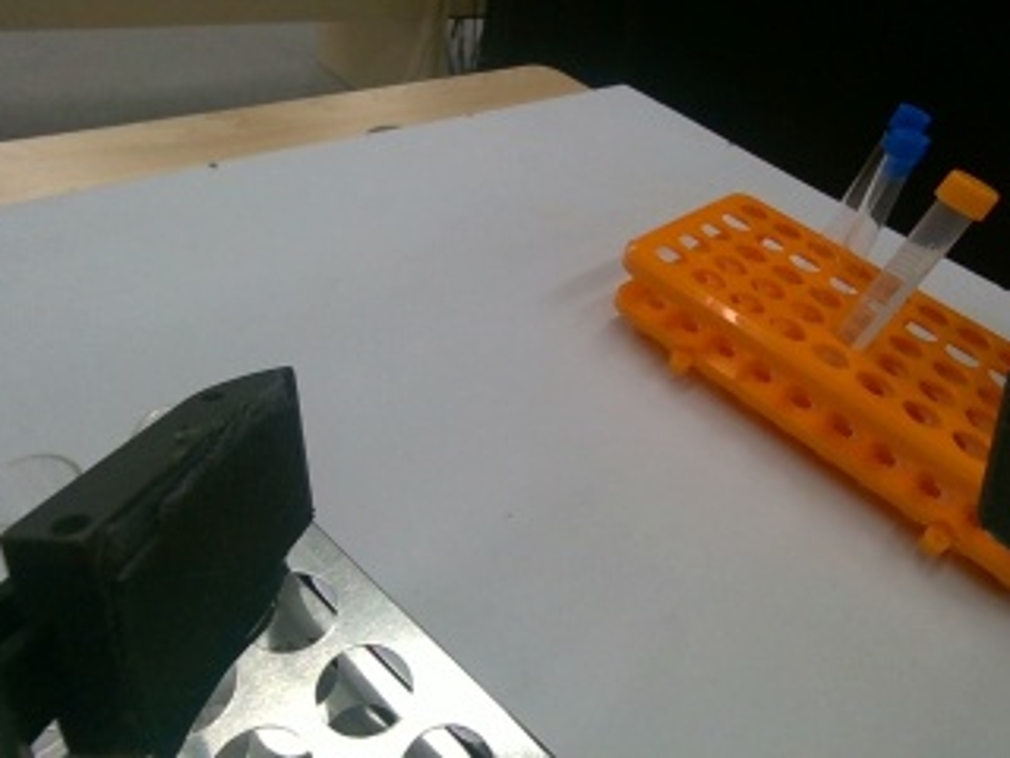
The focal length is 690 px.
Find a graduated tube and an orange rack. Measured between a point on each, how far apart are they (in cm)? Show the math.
Graduated tube: at (964, 197), depth ≈ 26.9 cm
Orange rack: at (740, 292), depth ≈ 33.1 cm
Difference across the image ≈ 8.0 cm
Depth difference = 33.1 - 26.9 = 6.2 cm
Straight-line distance = √(difference across the image² + depth difference²) = √(8.0² + 6.2²) = 10.1 cm
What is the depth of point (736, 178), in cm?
54.5
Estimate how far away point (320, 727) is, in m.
0.129
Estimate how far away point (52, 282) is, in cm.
30.1
